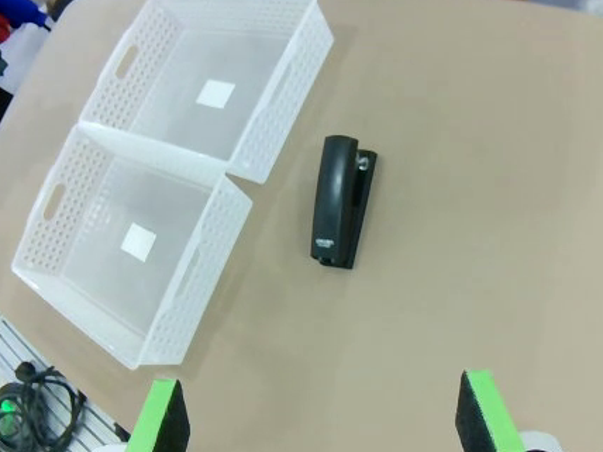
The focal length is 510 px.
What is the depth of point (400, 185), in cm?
47.7
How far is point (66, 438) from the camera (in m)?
0.743
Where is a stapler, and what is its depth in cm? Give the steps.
Pixel: (340, 197)
Endpoints: (327, 264), (352, 139)
Span in pixels = sqrt((352 - 327)**2 + (264 - 139)**2) = 127 px
Real span ~ 11.4 cm
Distance = focal length * real span / span in pixels = 510 * 11.4 / 127 = 45.8 cm
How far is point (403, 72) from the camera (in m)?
0.513
